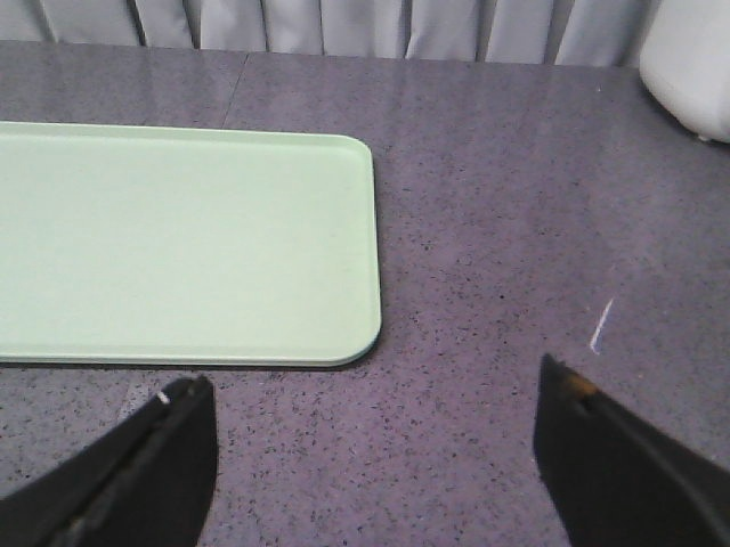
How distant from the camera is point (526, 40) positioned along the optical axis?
0.68 metres

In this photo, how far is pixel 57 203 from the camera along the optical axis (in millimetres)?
440

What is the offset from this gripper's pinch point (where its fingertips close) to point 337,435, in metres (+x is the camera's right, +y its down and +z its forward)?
(-0.016, 0.064, 0.190)

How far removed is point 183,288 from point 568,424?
323mm

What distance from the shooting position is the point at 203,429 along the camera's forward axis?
108mm

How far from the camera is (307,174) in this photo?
1.603ft

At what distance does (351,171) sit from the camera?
1.629ft

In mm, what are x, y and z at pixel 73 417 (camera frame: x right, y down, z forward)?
(-156, 85, 307)

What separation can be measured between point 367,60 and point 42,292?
0.46m

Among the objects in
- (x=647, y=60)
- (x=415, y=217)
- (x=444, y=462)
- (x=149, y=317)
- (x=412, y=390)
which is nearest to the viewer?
(x=444, y=462)

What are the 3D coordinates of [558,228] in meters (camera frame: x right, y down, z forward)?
(0.158, -0.026, 0.452)

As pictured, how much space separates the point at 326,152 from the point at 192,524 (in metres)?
0.44

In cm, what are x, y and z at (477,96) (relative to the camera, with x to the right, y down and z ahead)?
(12.8, -18.1, 62.2)

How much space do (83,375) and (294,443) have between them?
5.17 inches

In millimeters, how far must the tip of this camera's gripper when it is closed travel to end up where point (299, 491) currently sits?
189

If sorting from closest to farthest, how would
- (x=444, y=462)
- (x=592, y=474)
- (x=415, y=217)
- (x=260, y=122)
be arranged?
(x=592, y=474), (x=444, y=462), (x=415, y=217), (x=260, y=122)

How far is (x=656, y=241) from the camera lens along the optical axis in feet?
1.46

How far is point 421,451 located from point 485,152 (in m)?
0.32

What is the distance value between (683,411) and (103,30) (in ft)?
2.29

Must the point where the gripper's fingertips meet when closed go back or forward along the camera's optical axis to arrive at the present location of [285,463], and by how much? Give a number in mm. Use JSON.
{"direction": "forward", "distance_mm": 177}

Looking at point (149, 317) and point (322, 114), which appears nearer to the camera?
point (149, 317)

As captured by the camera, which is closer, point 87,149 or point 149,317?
point 149,317

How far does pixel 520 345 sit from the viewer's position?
0.36 metres

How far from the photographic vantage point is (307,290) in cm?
38.5

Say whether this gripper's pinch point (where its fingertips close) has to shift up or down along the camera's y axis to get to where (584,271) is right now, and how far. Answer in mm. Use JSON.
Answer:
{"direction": "up", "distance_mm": 23}

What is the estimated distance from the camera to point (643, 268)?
0.42 m

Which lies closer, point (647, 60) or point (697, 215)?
point (697, 215)
